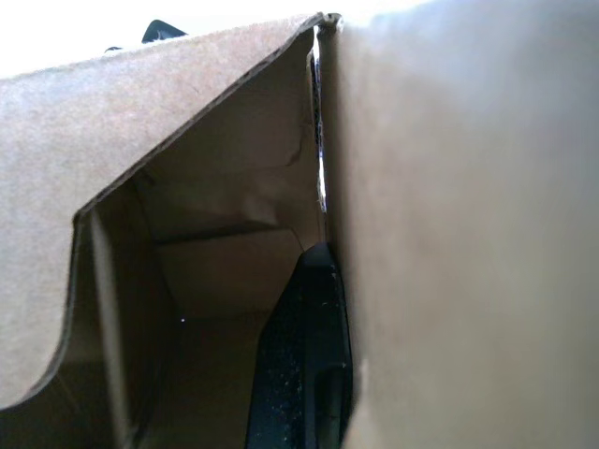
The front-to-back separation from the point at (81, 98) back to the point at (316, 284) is 2.2 centimeters.
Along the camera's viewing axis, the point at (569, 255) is 3.3 centimeters out.
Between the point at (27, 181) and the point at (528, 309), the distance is 6.2 centimeters.
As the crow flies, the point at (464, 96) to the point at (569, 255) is 2.4 centimeters.
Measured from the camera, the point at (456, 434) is 5.1 centimeters away.
